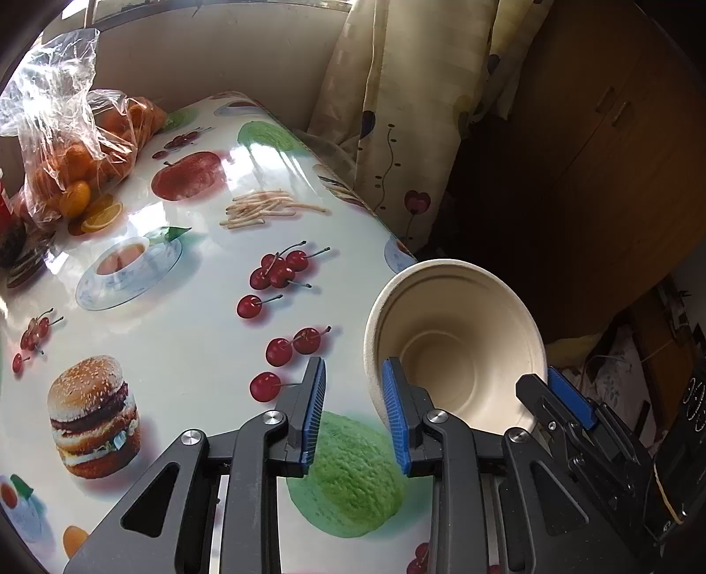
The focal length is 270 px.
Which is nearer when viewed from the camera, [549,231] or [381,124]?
[381,124]

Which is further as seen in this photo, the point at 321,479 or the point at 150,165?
the point at 150,165

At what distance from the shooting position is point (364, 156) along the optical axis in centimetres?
35.8

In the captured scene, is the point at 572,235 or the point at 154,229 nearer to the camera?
the point at 154,229

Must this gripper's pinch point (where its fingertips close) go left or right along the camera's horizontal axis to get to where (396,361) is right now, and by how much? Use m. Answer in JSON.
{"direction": "right", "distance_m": 0.021}

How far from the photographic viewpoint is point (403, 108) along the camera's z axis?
12.02 inches

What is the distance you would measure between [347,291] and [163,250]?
159 mm

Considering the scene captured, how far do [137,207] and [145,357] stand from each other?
0.158m

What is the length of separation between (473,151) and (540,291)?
0.472 meters

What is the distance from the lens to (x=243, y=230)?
211mm

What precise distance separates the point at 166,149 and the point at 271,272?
0.246 metres

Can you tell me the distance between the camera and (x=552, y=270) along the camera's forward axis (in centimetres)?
62.8

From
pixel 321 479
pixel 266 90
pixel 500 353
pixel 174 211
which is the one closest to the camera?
pixel 321 479

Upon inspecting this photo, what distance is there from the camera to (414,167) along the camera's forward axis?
36.8 centimetres

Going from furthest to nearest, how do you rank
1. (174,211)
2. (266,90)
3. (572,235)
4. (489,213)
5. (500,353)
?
(489,213)
(572,235)
(266,90)
(174,211)
(500,353)

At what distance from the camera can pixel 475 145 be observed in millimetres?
661

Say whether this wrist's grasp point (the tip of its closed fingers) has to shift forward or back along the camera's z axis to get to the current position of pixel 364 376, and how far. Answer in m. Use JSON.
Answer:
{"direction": "forward", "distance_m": 0.046}

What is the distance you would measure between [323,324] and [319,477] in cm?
10.3

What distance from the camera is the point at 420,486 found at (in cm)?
14.5

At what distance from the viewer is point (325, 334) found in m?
0.185

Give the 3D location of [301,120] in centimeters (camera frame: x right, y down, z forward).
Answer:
(-11.5, -40.4, 52.3)

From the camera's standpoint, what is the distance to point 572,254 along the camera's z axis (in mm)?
563

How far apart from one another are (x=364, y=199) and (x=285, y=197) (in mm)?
192

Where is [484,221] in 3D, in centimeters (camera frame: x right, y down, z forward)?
(41.6, -23.3, 75.1)

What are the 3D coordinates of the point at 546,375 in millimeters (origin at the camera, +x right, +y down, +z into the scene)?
(132, 53, 144)

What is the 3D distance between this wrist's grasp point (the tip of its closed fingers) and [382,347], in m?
0.031

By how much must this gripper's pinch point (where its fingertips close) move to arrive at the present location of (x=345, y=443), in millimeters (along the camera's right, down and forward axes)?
(-3, 58, 22)
